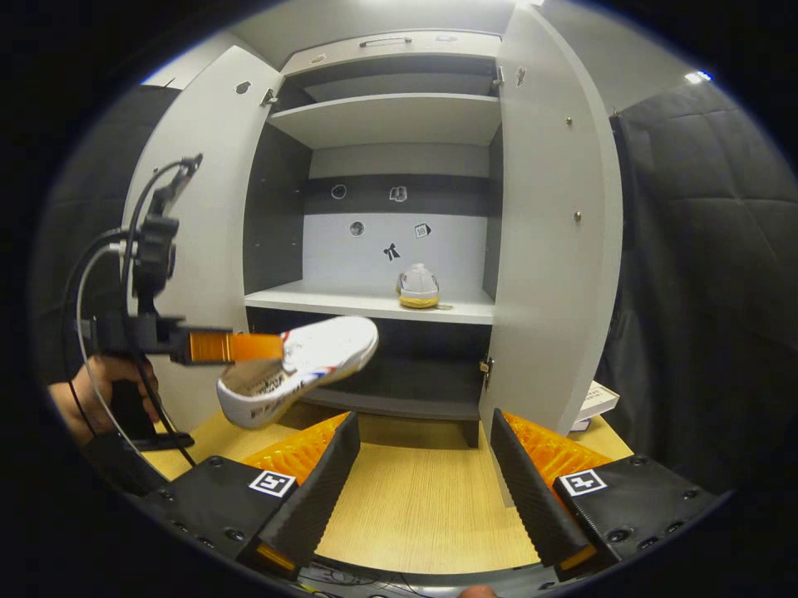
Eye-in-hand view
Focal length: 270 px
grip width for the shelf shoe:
3 in.
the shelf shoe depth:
16 in.
